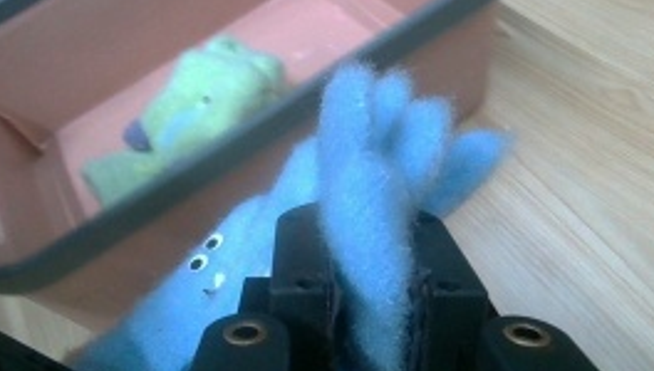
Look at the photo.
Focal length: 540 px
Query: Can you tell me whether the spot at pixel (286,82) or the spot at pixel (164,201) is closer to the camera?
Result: the spot at pixel (164,201)
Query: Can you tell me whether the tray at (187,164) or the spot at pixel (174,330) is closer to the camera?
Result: the spot at pixel (174,330)
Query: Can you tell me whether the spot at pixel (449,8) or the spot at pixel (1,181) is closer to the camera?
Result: the spot at pixel (449,8)
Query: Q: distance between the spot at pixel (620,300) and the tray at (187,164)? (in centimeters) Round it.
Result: roughly 18 cm
